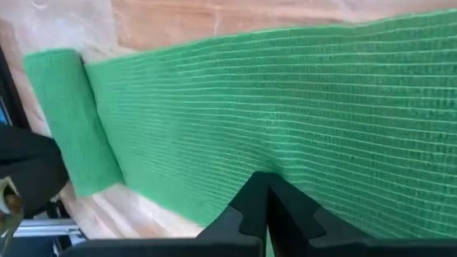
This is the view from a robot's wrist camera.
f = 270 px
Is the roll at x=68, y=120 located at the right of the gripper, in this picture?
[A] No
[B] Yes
[A]

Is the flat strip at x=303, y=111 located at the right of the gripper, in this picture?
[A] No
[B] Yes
[B]

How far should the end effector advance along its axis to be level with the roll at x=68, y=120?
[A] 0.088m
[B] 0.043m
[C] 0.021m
[A]

